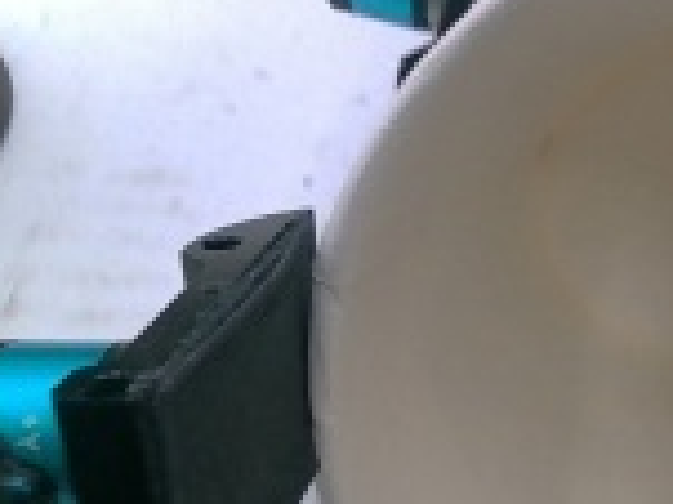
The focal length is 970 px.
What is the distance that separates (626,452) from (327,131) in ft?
0.575

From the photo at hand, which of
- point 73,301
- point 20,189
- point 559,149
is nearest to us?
point 559,149

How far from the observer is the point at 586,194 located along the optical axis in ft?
0.432

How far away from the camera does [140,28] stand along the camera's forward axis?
0.323 meters

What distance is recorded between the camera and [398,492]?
0.101m

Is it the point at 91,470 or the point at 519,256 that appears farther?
the point at 519,256

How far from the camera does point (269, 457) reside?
9.0 cm

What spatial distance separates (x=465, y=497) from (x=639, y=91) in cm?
5.5

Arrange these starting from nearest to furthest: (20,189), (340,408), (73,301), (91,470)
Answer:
(91,470) → (340,408) → (73,301) → (20,189)

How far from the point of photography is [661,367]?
0.136 meters

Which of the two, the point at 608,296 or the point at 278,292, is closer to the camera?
the point at 278,292

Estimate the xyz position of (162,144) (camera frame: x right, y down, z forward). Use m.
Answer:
(-0.046, -0.030, 0.292)

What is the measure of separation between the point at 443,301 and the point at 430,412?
0.043 feet

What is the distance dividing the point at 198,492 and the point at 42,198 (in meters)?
0.222

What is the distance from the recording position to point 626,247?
0.134 metres

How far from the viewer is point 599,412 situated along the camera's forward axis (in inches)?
5.08

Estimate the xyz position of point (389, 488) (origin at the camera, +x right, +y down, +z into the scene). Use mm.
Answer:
(6, 24, 100)

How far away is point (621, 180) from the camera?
0.130m

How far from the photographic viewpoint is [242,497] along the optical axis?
3.38 inches

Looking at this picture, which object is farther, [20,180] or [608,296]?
[20,180]

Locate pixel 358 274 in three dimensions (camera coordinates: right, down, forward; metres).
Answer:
(0.003, 0.002, 0.096)
